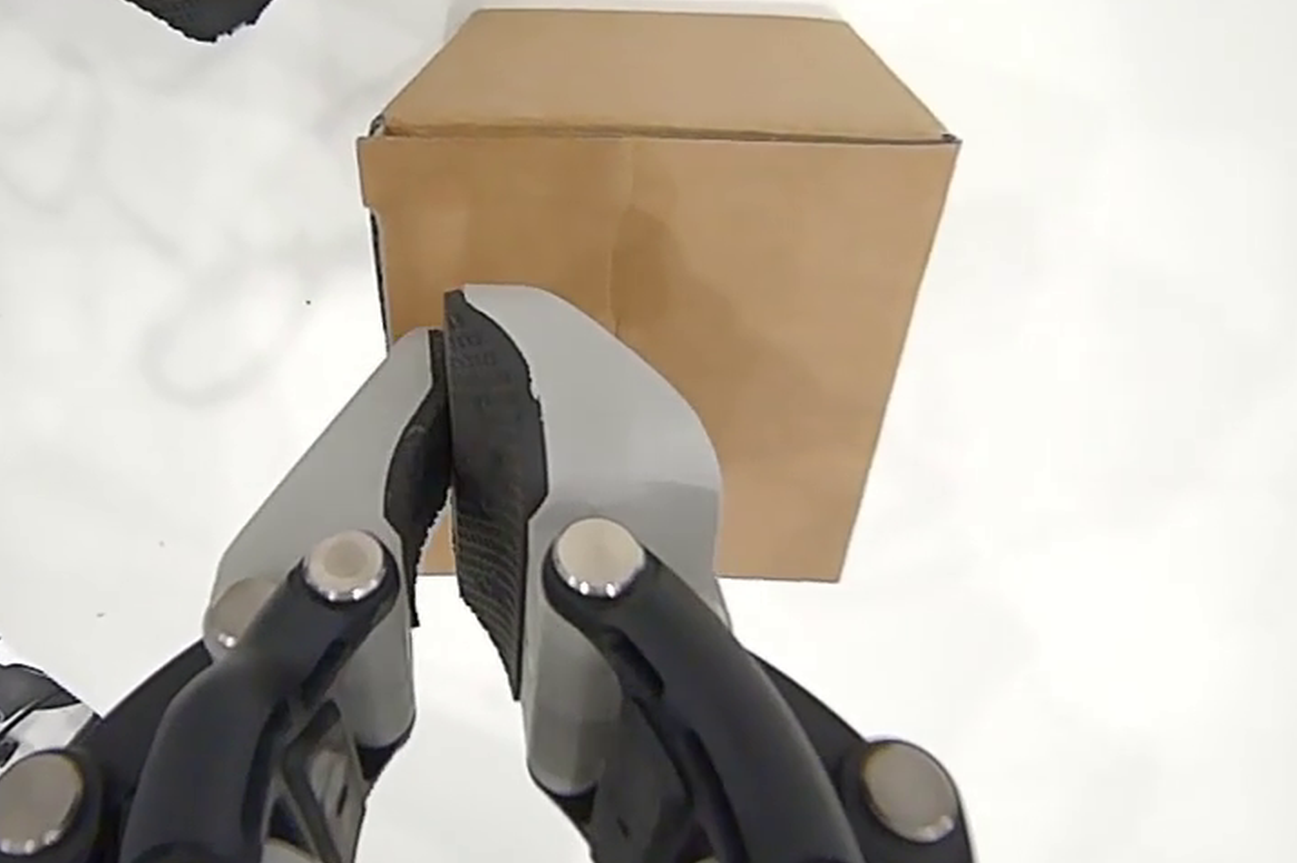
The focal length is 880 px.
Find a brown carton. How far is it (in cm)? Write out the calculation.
Pixel: (730, 191)
Edges: (361, 181), (906, 333)
Span in pixels = √((906 - 361)² + (333 - 181)²) = 566 px
Physical span ≈ 8.1 cm
Distance = focal length · physical span / span in pixels = 880 · 8.1 / 566 = 12.6 cm
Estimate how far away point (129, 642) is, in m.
0.332
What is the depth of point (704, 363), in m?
0.131
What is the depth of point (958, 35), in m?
0.184
